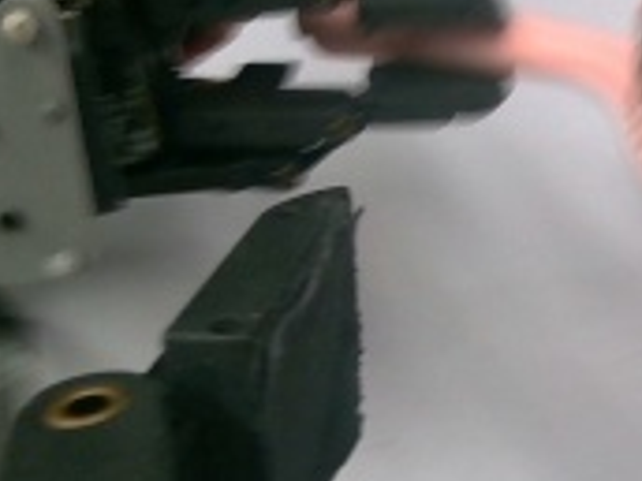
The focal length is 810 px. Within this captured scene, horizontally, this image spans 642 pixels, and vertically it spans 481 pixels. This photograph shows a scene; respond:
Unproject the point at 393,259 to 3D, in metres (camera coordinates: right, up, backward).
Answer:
(0.030, -0.007, -0.321)

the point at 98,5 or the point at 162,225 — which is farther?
the point at 162,225

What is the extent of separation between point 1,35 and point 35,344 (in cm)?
18.7

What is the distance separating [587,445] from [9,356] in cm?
22.5

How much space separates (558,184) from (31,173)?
0.200m

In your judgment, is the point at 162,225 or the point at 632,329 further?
the point at 162,225

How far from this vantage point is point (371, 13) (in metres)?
0.214

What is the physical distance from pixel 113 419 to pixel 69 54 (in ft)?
0.473

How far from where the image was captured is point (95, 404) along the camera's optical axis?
0.079 meters

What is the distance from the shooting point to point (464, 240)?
12.42 inches

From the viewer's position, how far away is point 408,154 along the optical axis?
1.186 feet

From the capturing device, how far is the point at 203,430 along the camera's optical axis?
0.255 ft

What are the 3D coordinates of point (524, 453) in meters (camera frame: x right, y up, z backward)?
(0.063, -0.066, -0.247)

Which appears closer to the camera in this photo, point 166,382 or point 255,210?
point 166,382

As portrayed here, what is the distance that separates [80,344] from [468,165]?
6.62 inches

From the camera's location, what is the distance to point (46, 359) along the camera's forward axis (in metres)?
0.341

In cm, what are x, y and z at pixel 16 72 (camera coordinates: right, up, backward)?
(-6.3, 3.7, -19.0)

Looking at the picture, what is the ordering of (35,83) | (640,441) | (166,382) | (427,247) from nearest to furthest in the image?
(166,382), (35,83), (640,441), (427,247)

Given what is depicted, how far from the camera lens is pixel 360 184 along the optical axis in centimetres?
35.9

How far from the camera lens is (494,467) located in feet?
0.812

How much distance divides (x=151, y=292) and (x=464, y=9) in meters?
0.190

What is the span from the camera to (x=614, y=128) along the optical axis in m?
0.331

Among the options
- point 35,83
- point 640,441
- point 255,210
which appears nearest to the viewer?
point 35,83
